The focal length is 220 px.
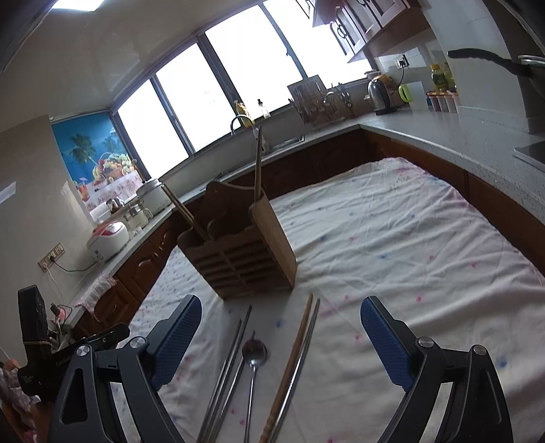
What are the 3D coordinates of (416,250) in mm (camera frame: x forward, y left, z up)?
(253, -198, -38)

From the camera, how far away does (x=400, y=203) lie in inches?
14.28

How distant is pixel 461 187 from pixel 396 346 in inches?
19.07

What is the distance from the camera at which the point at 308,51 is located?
1.50m

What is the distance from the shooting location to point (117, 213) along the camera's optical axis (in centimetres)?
150.9

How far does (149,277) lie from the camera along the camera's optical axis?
1.15m

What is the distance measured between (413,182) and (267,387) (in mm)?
460

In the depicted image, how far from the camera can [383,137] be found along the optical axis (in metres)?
0.80

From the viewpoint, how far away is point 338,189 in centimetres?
53.7

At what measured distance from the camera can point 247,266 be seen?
1.037 ft

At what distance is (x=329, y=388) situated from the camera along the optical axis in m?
0.16

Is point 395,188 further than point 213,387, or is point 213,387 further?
point 395,188

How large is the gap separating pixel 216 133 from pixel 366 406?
2.20m

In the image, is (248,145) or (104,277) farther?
(248,145)

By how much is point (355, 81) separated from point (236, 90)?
1.04m

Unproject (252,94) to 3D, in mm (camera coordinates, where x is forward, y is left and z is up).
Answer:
(1746, 187, 1163)

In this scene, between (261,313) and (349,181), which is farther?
(349,181)

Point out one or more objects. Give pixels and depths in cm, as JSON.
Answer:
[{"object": "spoon", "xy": [254, 352], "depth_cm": 22.9}, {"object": "wooden chopstick", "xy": [293, 359], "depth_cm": 21.0}, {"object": "dish rack", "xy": [321, 100], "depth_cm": 139.7}, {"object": "holder", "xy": [239, 256], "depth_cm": 30.8}]
